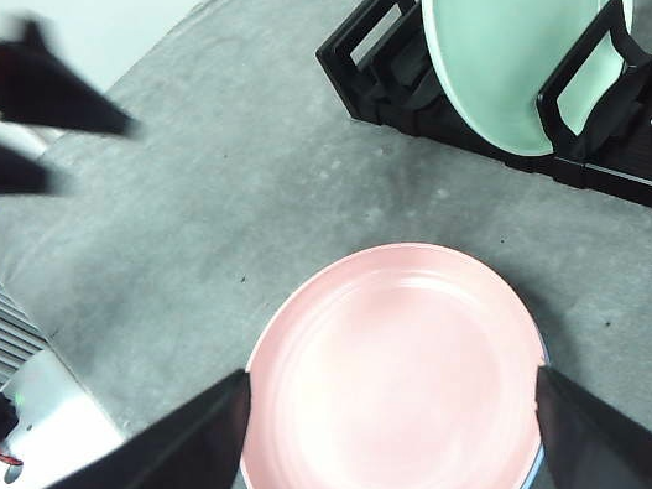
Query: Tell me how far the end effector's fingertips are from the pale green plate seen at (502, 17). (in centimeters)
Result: I'd put it at 32.7 centimeters.
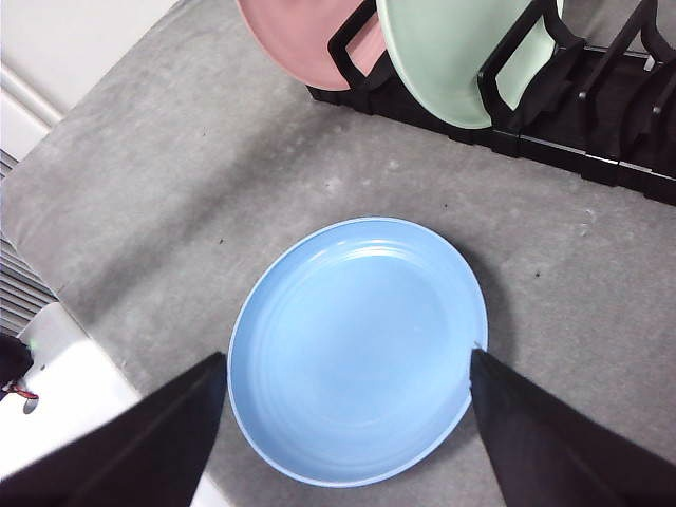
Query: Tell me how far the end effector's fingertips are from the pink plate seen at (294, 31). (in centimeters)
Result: I'd put it at 43.6 centimeters.
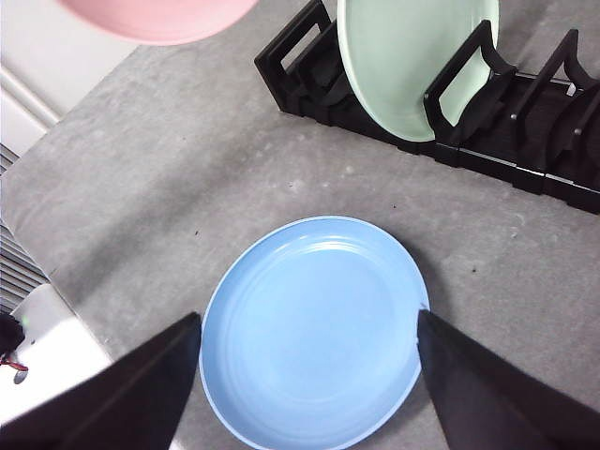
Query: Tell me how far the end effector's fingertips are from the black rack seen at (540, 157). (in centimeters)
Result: I'd put it at 30.3 centimeters.
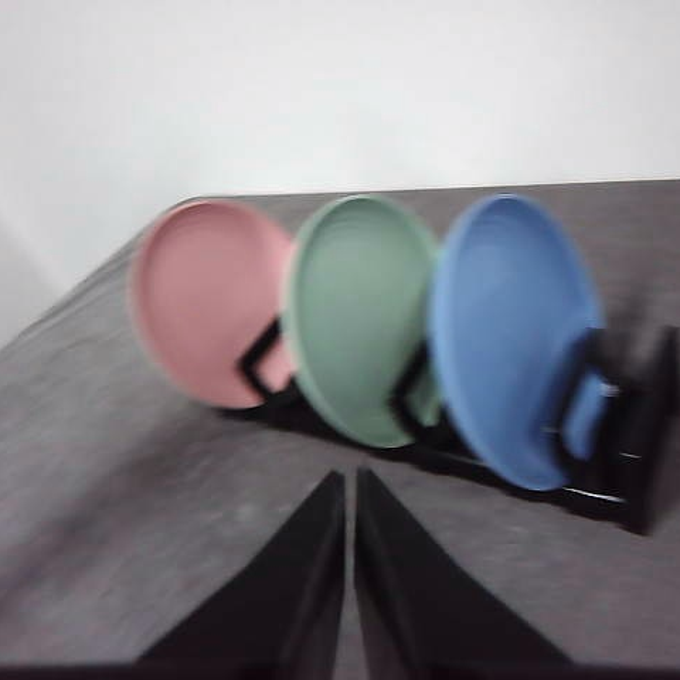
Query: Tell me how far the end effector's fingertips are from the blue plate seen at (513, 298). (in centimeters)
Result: I'd put it at 36.0 centimeters.
